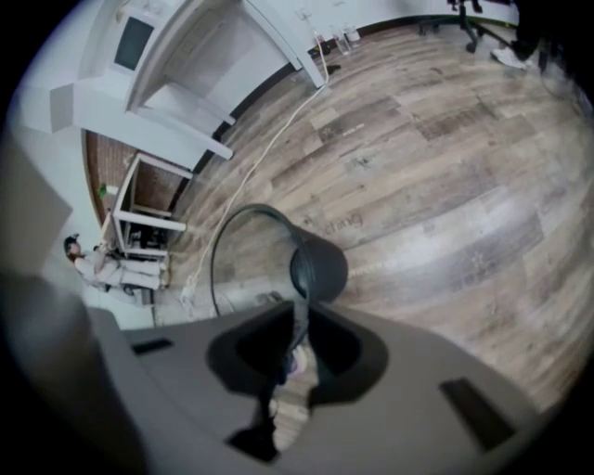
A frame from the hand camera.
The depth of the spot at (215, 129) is 104 centimeters.
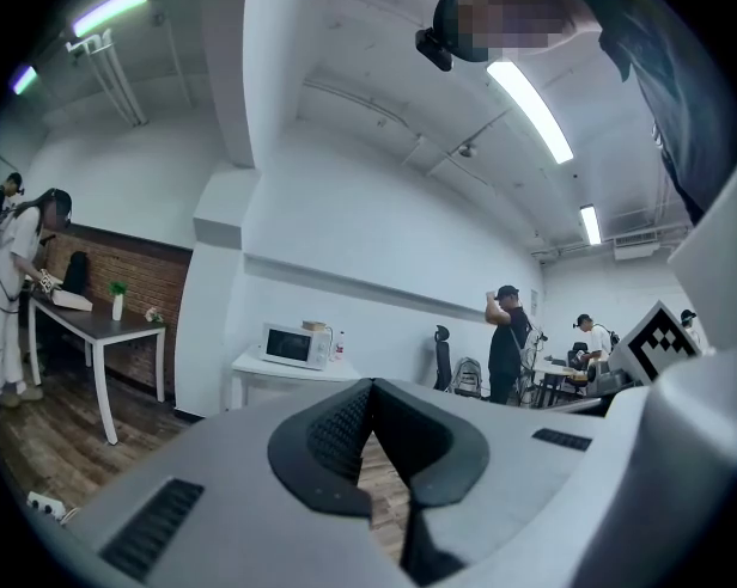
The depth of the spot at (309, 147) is 150 centimeters.
